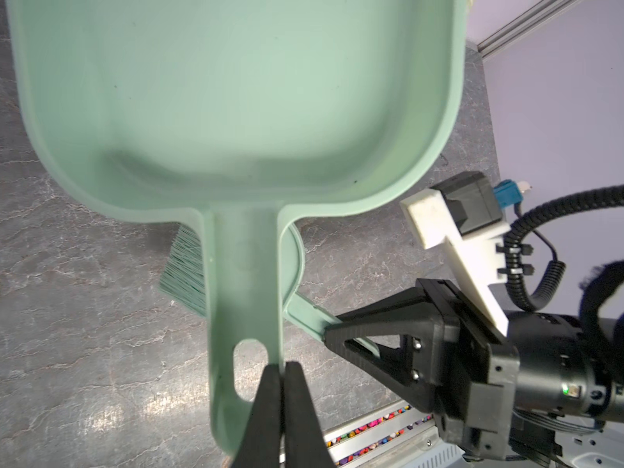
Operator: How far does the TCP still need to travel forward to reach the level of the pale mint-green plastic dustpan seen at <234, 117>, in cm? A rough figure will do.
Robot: Estimated 7 cm.
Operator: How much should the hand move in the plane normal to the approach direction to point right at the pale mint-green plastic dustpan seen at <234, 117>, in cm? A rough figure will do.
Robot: Move the gripper 2 cm left and 8 cm up.
